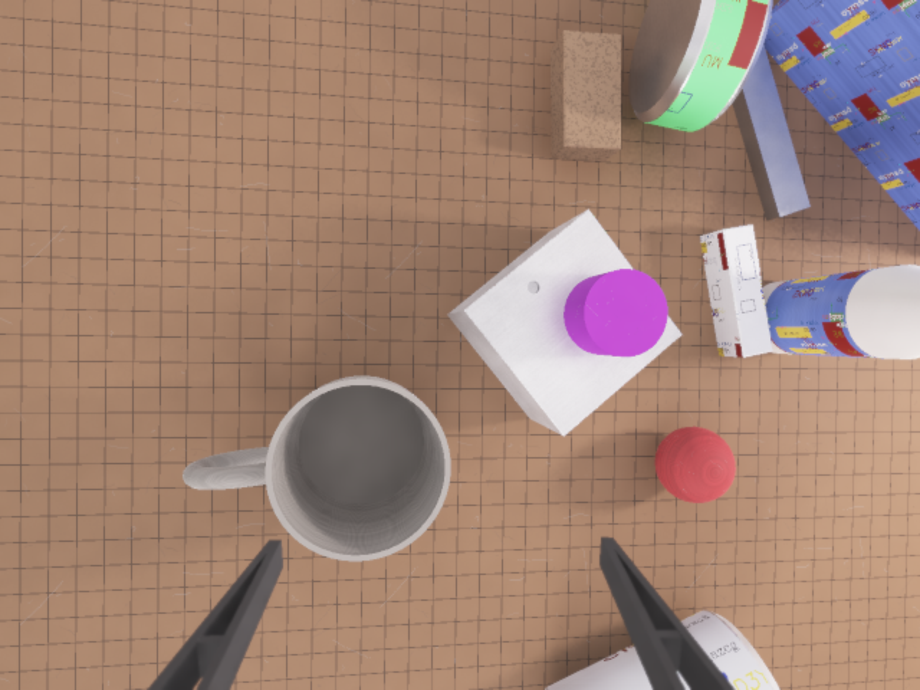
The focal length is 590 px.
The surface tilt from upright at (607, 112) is 90 deg.
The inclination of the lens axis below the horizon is 81 deg.
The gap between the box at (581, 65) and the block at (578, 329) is 42 mm.
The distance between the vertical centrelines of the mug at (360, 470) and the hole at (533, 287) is 115 mm.
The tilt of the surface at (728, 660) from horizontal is 54 deg.
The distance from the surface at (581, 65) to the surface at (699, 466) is 226 mm.
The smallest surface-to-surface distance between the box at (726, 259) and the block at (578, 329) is 55 mm.
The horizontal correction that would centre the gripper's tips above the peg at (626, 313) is 110 mm.
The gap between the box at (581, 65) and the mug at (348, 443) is 156 mm.
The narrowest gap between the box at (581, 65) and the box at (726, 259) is 74 mm.
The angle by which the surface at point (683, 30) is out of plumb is 0 deg.
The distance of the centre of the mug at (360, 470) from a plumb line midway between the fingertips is 25 mm.
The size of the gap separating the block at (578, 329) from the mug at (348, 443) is 42 mm.
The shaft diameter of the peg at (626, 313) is 39 mm.
